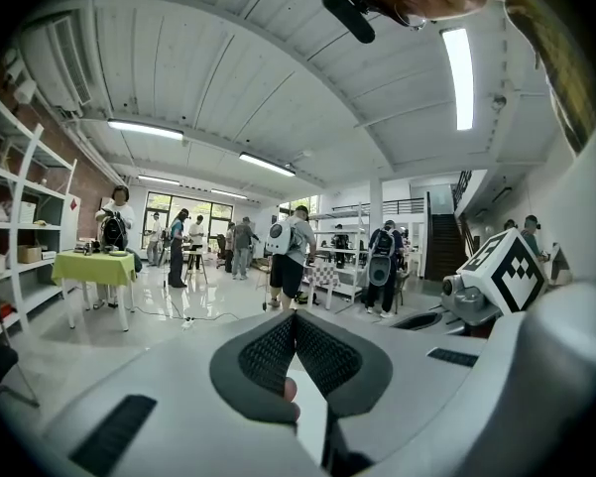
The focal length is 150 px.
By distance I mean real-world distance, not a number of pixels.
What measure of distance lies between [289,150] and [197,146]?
1.82m

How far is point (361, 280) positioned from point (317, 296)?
3.339 ft

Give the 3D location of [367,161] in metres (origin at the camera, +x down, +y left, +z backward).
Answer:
(-1.577, -1.427, -2.726)

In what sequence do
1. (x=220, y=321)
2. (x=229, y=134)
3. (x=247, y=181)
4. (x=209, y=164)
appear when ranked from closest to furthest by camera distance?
(x=220, y=321) → (x=229, y=134) → (x=209, y=164) → (x=247, y=181)

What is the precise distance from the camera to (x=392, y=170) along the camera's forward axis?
2.57 meters

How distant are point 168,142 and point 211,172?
147.8cm

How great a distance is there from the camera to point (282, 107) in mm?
1591

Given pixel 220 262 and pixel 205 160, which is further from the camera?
pixel 220 262

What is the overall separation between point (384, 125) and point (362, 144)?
0.55 meters

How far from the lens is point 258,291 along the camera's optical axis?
9.507 feet

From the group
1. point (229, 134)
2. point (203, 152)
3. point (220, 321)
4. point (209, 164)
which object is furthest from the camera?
point (209, 164)

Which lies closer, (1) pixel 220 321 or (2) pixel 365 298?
(1) pixel 220 321

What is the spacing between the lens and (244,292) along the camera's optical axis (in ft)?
8.98

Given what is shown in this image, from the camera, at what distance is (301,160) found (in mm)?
2962

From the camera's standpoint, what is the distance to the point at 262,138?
226.3cm

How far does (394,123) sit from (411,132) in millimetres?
352

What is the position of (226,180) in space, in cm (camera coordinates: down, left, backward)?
(-166.2, 204.4, -389.2)

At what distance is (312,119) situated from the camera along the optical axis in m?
1.79

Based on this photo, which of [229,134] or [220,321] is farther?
[229,134]

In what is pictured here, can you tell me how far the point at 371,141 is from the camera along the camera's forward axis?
1.87 meters

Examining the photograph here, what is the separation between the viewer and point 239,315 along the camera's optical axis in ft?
6.00

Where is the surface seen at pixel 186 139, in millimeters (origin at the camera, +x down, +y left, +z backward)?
(-1619, 1788, -1811)

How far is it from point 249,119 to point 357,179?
2.61 m
